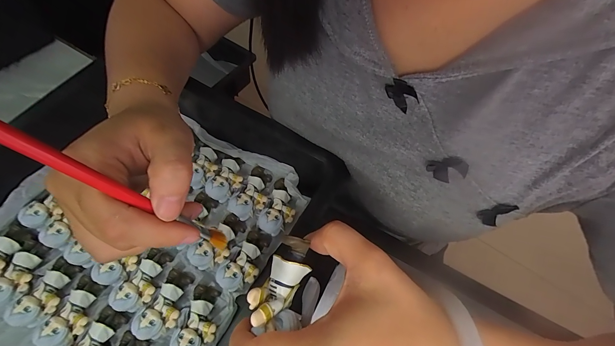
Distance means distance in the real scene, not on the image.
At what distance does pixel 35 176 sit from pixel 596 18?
464 millimetres

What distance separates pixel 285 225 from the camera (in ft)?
1.093

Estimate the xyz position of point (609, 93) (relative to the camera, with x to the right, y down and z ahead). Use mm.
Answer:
(140, -37, 133)

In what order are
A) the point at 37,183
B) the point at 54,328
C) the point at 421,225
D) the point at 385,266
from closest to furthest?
the point at 385,266, the point at 421,225, the point at 54,328, the point at 37,183

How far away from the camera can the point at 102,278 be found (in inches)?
11.11

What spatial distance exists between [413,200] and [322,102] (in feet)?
0.369

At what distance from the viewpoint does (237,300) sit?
0.298 metres

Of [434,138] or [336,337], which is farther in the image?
[434,138]

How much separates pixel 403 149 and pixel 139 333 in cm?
28.0

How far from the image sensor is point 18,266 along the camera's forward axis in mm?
286

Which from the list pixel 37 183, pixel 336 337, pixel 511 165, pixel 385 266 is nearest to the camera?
pixel 336 337

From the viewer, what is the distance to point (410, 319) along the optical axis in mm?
135

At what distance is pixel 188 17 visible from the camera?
0.937 ft

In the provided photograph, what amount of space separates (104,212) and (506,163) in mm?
215

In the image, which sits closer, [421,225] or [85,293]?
[421,225]

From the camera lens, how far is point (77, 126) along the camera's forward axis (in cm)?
30.1

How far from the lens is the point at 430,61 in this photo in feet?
0.591

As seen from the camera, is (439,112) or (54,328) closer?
(439,112)

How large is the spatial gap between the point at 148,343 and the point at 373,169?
0.867 feet

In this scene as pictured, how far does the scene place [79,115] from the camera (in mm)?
304

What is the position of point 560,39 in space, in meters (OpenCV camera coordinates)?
(0.114, -0.060, 0.129)

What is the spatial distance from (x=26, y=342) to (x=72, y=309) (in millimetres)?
55

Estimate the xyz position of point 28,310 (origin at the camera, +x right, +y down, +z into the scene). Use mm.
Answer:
(-259, 128, 267)
